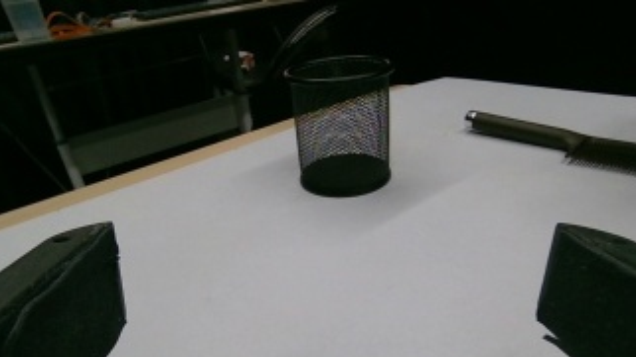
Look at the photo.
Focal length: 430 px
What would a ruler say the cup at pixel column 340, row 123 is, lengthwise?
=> Approx. 4.8 in.
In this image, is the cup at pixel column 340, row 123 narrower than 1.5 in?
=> No.
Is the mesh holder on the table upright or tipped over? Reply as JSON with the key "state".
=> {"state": "upright"}
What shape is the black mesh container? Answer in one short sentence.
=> It is roughly cylindrical with a round, open top.
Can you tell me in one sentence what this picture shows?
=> A black mesh holder and a dark-handled brush or comb sit on a white tabletop, with the two dark fingers of a gripper in the foreground.
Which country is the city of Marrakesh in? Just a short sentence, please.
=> Marrakesh is in Morocco.
